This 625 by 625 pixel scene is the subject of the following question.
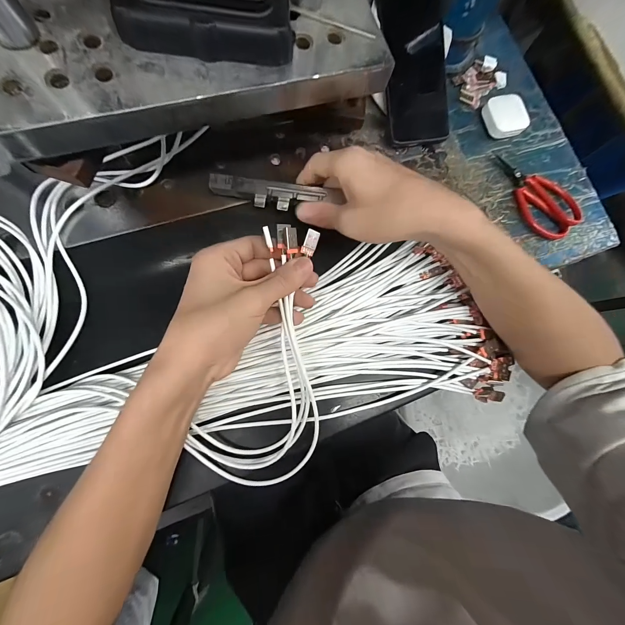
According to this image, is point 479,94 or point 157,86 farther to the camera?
point 479,94

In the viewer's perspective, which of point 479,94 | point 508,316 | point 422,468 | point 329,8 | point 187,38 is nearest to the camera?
point 187,38

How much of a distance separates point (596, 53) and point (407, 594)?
0.826 meters

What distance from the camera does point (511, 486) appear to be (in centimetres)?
71.4

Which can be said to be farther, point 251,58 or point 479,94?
point 479,94

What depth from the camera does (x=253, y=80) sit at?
0.619 ft

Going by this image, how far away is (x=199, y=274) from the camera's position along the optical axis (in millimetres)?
204

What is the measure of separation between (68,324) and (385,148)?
37.7 centimetres

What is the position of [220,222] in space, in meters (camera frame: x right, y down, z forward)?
(-0.099, -0.097, 0.301)

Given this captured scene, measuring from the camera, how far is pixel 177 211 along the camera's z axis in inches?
11.28

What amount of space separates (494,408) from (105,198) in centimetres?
96.9

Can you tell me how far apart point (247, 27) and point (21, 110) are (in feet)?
0.472

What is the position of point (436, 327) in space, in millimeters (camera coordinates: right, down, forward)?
(129, 16, 291)

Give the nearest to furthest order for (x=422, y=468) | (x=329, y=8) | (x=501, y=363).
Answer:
(x=329, y=8) < (x=501, y=363) < (x=422, y=468)

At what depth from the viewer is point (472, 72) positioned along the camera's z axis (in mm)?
363

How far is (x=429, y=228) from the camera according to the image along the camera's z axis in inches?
8.27

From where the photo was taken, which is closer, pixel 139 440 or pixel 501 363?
pixel 139 440

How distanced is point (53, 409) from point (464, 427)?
0.940 metres

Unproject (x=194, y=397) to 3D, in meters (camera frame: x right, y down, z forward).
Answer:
(-0.086, 0.062, 0.205)

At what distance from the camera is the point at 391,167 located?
210mm

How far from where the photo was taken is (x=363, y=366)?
0.283 meters

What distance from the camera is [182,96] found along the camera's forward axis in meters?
0.180

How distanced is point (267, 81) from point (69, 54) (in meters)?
0.122
